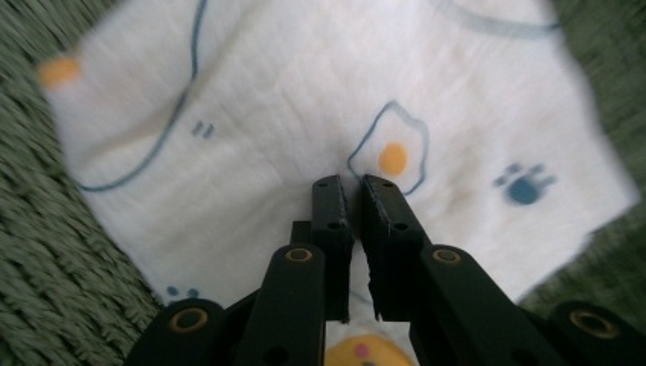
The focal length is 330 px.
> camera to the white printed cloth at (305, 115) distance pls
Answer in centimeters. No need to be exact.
It's roughly 11 centimeters from the lens.
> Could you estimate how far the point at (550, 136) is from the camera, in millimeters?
Estimated at 116 millimeters.
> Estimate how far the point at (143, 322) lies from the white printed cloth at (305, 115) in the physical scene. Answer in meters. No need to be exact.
roughly 0.09 meters
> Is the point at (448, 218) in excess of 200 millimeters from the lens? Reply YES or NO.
NO.
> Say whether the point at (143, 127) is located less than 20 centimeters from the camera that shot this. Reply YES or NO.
YES.
